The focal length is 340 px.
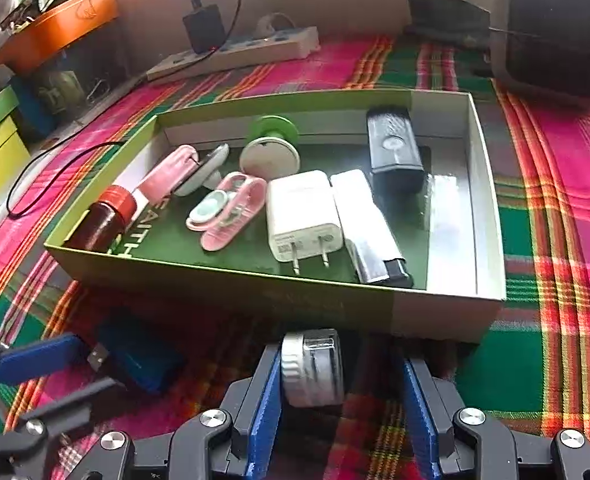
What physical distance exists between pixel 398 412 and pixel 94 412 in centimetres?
12.3

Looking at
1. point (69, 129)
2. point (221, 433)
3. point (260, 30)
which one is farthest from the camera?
point (69, 129)

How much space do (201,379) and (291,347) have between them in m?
0.053

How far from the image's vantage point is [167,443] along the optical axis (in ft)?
0.237

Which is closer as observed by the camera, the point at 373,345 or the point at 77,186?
the point at 373,345

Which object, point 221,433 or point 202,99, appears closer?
point 221,433

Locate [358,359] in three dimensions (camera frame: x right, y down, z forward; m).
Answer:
(0.024, 0.047, 0.127)

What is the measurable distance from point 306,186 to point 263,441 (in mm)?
121

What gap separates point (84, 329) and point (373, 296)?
0.167 m

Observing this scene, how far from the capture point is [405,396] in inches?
3.83

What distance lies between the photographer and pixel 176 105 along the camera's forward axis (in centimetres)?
36.8

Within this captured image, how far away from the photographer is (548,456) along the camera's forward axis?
53 mm

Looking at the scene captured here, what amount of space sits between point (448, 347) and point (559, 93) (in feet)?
0.854

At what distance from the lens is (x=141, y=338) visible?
141 millimetres

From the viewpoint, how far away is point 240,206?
0.182 meters

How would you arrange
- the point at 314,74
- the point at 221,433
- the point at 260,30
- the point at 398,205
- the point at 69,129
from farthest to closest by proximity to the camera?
the point at 69,129, the point at 260,30, the point at 314,74, the point at 398,205, the point at 221,433

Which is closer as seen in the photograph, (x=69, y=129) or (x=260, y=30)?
(x=260, y=30)

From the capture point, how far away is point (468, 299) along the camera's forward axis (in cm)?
9.7

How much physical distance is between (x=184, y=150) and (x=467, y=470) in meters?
0.236

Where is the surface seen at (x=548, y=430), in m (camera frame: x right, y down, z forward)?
(0.091, 0.069, 0.085)

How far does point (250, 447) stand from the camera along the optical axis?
0.070 metres

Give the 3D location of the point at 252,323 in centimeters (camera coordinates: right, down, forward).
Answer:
(-1.9, 3.7, 14.9)

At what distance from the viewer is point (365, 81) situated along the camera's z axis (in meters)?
0.298
